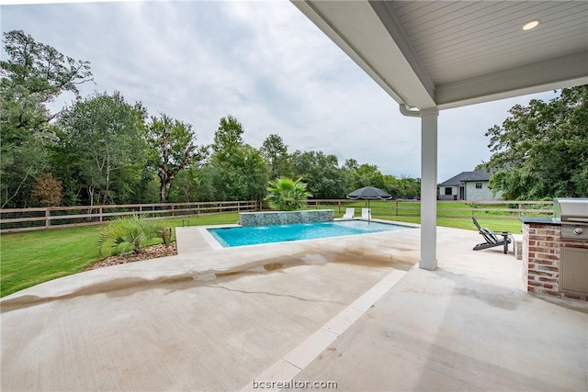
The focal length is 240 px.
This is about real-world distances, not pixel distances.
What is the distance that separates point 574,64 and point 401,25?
231 cm

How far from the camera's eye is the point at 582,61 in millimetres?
2721

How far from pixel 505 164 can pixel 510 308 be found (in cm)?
1411

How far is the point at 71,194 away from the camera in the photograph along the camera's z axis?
10.9 metres

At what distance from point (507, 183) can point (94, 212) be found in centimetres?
1971

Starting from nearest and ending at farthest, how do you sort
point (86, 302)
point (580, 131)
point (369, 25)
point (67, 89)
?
point (369, 25), point (86, 302), point (580, 131), point (67, 89)

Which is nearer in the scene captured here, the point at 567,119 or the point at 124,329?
the point at 124,329

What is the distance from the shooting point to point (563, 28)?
233 centimetres

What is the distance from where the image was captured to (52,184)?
9914 mm

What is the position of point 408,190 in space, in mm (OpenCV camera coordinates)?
(11847, -571, 25094)

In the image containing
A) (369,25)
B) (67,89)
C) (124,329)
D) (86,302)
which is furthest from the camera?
(67,89)

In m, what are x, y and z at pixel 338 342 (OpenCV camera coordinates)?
(0.36, 1.19, 1.97)

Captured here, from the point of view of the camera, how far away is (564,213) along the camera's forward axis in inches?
106

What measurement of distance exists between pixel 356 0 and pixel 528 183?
44.4 feet

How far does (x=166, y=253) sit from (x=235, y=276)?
100 inches

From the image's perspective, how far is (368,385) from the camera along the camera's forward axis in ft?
4.96

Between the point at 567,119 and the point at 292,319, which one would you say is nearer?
the point at 292,319

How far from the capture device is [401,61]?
2412 mm

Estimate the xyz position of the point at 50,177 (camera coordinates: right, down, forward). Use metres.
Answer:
(-9.99, -0.75, 9.92)

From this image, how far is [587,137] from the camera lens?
887cm

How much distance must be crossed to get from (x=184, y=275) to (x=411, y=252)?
173 inches

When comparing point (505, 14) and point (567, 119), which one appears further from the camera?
point (567, 119)
